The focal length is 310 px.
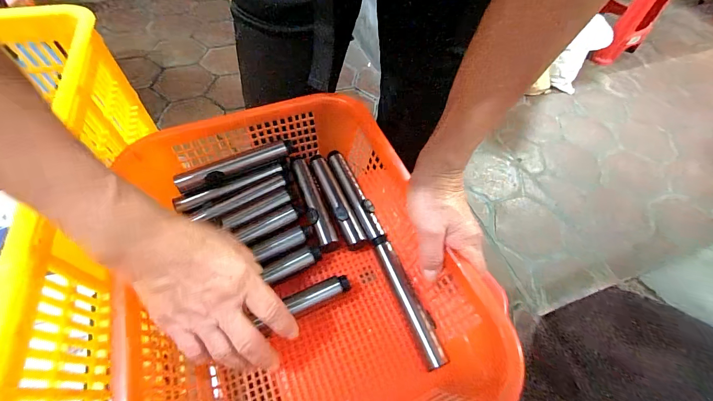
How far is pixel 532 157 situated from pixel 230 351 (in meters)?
1.26

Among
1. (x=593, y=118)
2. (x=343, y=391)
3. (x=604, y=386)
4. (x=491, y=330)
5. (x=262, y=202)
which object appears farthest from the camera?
(x=593, y=118)

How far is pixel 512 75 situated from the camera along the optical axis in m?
0.24

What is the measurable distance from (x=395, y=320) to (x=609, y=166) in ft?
4.11

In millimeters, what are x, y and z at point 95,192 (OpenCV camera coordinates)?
(-174, -5, 203)

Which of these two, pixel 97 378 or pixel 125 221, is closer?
pixel 125 221

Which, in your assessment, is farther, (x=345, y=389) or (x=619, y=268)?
(x=619, y=268)

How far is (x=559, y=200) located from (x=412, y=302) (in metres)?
0.97

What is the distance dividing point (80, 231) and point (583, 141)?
4.949 ft

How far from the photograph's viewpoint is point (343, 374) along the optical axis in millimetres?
310

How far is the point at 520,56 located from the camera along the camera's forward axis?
9.35 inches

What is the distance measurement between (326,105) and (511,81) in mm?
233

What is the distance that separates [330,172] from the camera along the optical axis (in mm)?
427

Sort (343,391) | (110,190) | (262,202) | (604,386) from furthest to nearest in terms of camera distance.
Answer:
(604,386) > (262,202) > (343,391) > (110,190)

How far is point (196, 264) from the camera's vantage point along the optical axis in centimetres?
23.9

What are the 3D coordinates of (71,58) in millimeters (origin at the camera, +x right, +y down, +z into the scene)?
(-318, -158, 342)

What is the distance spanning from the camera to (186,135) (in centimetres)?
37.0

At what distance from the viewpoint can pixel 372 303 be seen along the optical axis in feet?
1.15

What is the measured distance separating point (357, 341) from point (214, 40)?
1.65 metres

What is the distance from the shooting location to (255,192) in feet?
1.29

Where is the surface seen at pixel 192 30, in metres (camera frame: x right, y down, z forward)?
(-0.784, -0.814, 1.458)

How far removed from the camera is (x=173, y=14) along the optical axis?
143.7 cm

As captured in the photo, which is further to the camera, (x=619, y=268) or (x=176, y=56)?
(x=176, y=56)
